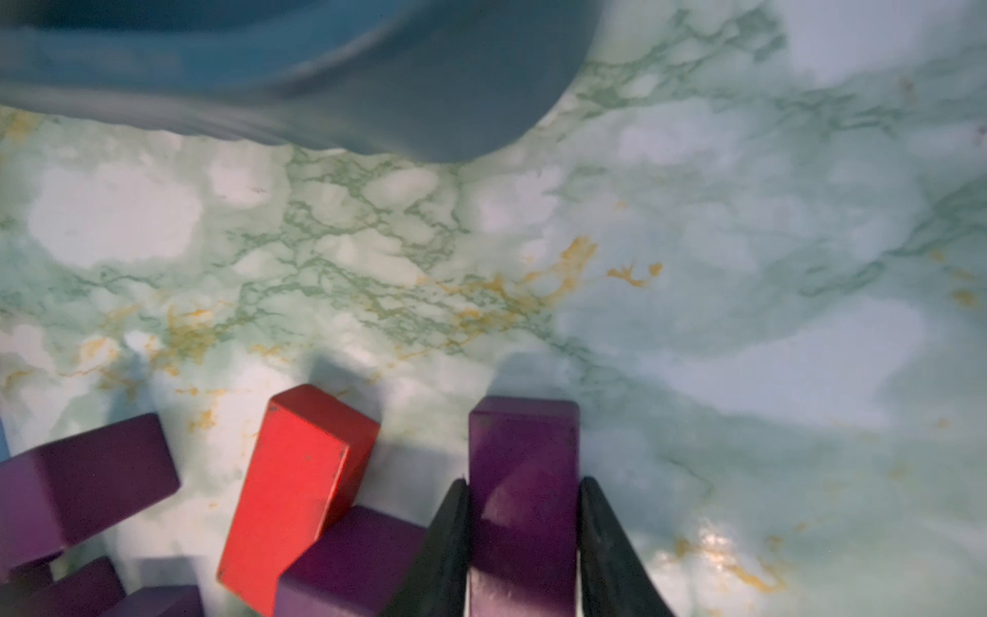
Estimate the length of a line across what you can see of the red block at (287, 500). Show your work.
Physical size: about 3.1 cm
Endpoints: (243, 485), (338, 518)
Apparent size = sqrt((338 - 243)^2 + (518 - 485)^2) = 101 px
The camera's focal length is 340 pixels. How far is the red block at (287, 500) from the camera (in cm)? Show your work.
Depth = focal length * physical size / apparent size = 340 * 3.1 / 101 = 10.4 cm
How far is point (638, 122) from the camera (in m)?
0.094
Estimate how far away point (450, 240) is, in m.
0.105
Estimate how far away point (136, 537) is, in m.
0.134
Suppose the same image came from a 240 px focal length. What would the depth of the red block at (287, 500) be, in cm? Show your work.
Depth = focal length * physical size / apparent size = 240 * 3.1 / 101 = 7.4 cm
